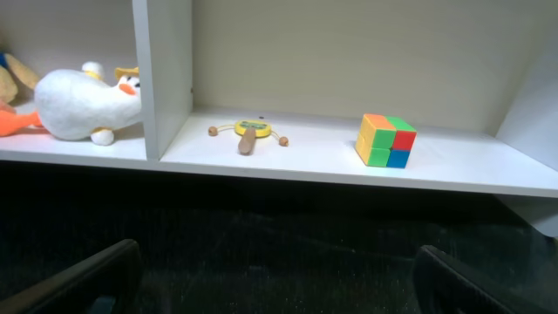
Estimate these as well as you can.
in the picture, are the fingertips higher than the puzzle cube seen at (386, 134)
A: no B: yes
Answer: A: no
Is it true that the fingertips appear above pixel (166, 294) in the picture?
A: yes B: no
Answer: A: yes
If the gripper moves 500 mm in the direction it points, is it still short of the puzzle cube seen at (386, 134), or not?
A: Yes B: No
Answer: B: No
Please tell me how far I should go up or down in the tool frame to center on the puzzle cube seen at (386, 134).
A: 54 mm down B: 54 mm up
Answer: A: 54 mm down
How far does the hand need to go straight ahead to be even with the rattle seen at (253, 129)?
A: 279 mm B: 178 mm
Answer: A: 279 mm
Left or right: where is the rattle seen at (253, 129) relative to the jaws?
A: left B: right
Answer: A: left
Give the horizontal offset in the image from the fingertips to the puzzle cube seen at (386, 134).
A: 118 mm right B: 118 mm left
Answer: A: 118 mm right
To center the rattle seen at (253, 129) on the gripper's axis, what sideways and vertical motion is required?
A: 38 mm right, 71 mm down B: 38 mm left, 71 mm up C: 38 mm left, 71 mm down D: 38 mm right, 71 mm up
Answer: C: 38 mm left, 71 mm down
